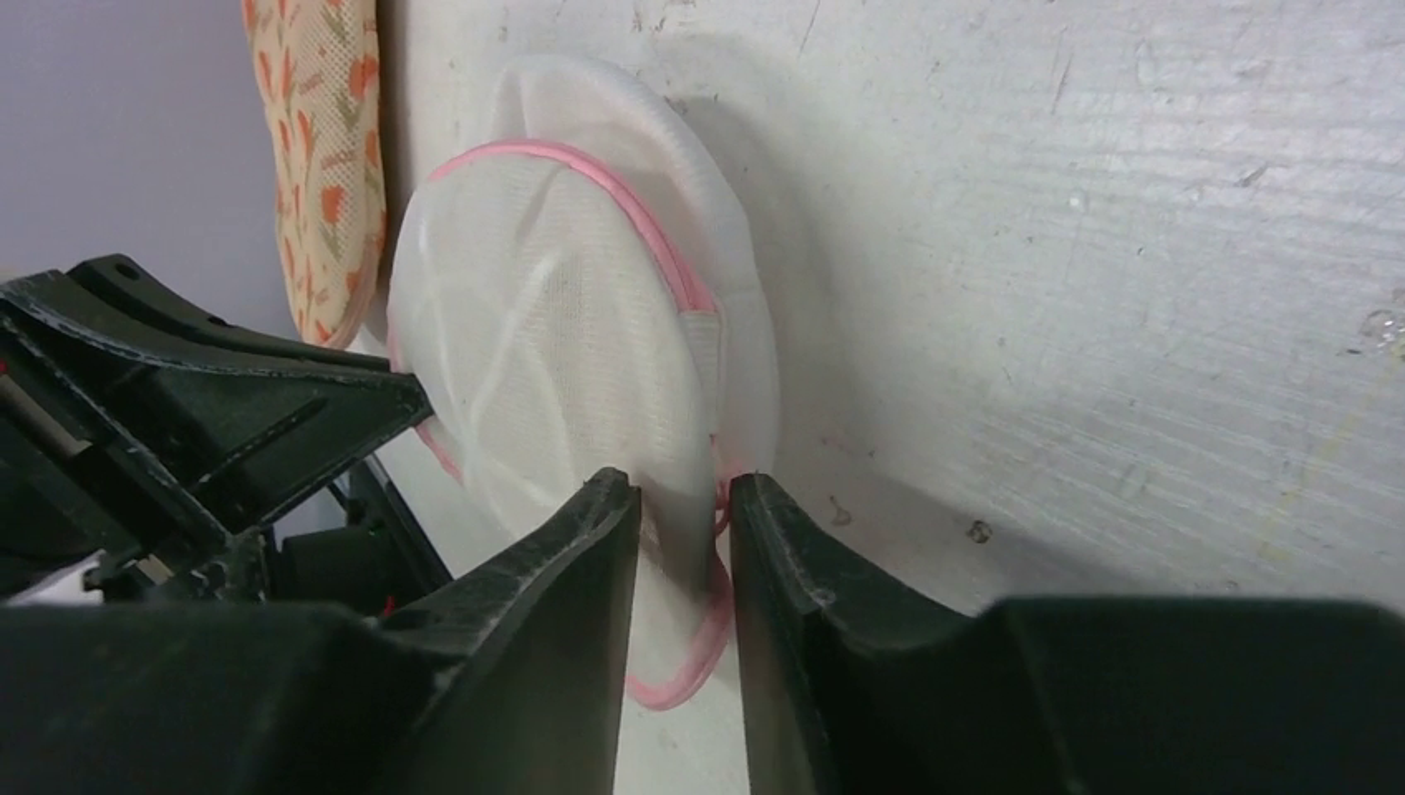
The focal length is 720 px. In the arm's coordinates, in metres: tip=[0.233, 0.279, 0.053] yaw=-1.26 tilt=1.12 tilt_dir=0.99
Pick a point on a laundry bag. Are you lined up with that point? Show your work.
Laundry bag: at (582, 340)
Where the gripper would land if it went straight down: (684, 484)
Offset right in the picture ≈ -0.029 m
Offset up in the picture ≈ 0.029 m
Picture right, in the arm's axes = (cos(yaw), sin(yaw)) = (cos(-1.26), sin(-1.26)) = (0.306, -0.952)
Picture up, in the arm's axes = (-sin(yaw), cos(yaw)) = (0.952, 0.306)
Move = offset right × picture right + offset up × picture up = -0.029 × (0.306, -0.952) + 0.029 × (0.952, 0.306) = (0.019, 0.036) m
Goal = tip + move = (0.233, 0.279) + (0.019, 0.036) = (0.252, 0.315) m
Distance to move = √(0.019² + 0.036²) = 0.041 m
Lined up (within 0.02 m)? 0.041 ≥ 0.02, so no
